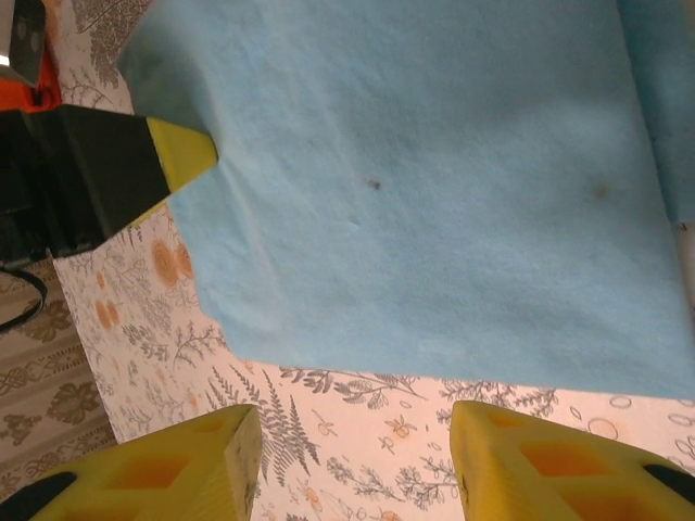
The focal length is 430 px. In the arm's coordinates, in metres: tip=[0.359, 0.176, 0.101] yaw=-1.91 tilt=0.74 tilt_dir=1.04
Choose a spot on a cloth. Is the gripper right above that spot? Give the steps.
Cloth: at (430, 198)
Going straight down, the gripper lands at: (503, 308)
Offset right in the picture ≈ -0.030 m
Offset up in the picture ≈ 0.036 m
Picture right, in the arm's axes = (cos(yaw), sin(yaw)) = (cos(-1.91), sin(-1.91)) = (-0.333, -0.943)
Picture up, in the arm's axes = (-sin(yaw), cos(yaw)) = (0.943, -0.333)
Move = offset right * picture right + offset up * picture up = -0.030 * (-0.333, -0.943) + 0.036 * (0.943, -0.333) = (0.044, 0.016) m
Target = tip + move = (0.359, 0.176) + (0.044, 0.016) = (0.403, 0.192) m
Length of the move = sqrt(0.044^2 + 0.016^2) = 0.047 m
Lined up (within 0.02 m)? 0.047 >= 0.02, so no
